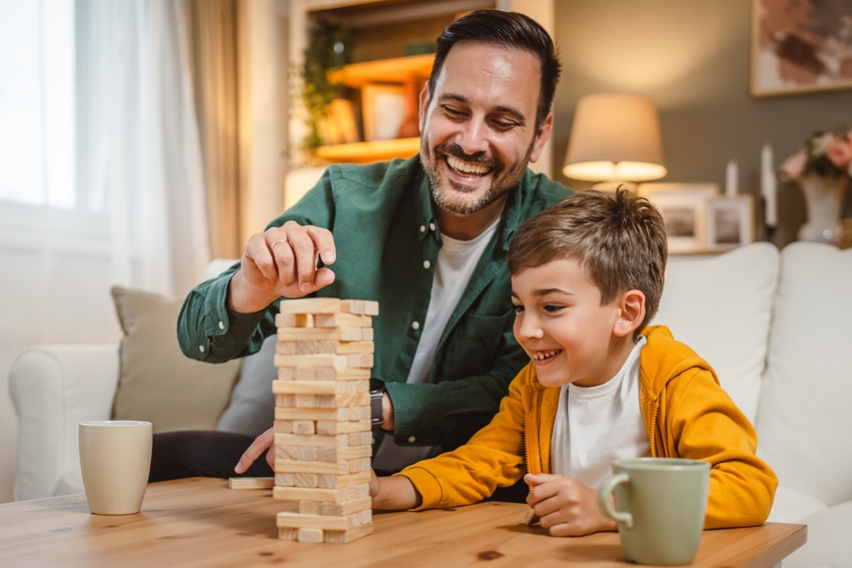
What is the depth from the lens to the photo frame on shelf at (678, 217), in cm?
345.3
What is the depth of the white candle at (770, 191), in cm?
323.6
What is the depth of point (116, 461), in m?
0.936
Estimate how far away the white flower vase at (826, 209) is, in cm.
316.2
